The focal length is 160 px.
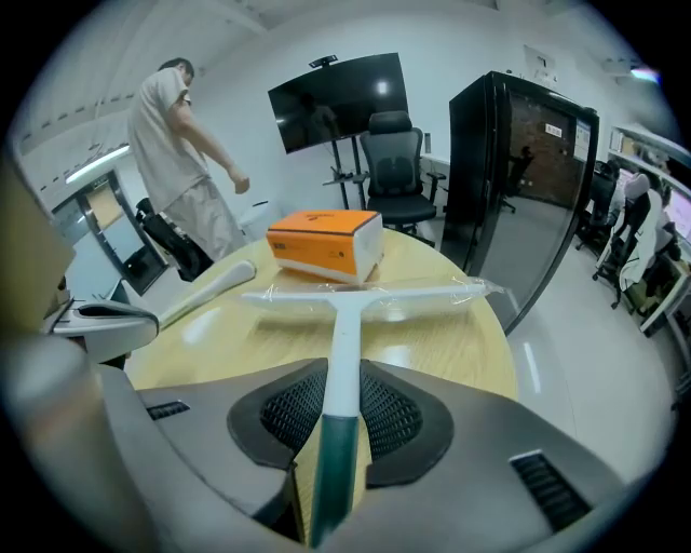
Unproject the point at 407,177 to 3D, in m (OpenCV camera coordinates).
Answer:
(0.828, -1.312, 1.702)

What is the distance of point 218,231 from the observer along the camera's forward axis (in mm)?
910

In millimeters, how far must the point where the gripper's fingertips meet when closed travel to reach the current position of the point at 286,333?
152

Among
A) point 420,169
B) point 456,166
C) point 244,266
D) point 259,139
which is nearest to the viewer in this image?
point 244,266

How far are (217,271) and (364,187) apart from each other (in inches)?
113.41

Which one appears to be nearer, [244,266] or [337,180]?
[244,266]

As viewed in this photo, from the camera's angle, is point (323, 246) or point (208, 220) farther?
point (208, 220)

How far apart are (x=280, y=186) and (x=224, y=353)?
148.76 inches

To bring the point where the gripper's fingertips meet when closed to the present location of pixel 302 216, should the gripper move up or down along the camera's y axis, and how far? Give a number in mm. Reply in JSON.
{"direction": "up", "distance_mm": 186}

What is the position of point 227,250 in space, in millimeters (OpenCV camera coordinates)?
(-758, -241, 973)

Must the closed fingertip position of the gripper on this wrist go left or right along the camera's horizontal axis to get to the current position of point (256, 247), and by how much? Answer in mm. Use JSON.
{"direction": "left", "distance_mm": 249}

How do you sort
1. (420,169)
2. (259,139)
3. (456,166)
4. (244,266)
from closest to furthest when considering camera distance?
(244,266), (456,166), (420,169), (259,139)

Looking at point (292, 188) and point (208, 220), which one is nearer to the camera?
point (208, 220)

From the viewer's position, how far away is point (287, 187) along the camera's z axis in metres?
3.067

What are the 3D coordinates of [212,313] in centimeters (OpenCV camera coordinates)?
(-27.1, 6.0, 29.6)

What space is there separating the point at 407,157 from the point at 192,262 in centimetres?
280.4

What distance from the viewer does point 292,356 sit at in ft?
0.682

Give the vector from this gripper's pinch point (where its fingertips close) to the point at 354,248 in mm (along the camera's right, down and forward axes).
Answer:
(28, -104, 118)

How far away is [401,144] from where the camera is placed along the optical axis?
1496 mm

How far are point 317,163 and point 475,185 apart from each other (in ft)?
9.767

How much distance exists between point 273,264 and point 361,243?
0.244 m

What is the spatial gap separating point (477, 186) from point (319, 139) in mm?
2330

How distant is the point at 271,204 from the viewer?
3195mm

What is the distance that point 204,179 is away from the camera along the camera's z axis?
29.20 inches

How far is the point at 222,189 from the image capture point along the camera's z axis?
330.1 cm

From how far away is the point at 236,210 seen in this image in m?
3.652

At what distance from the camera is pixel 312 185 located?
2.948 m
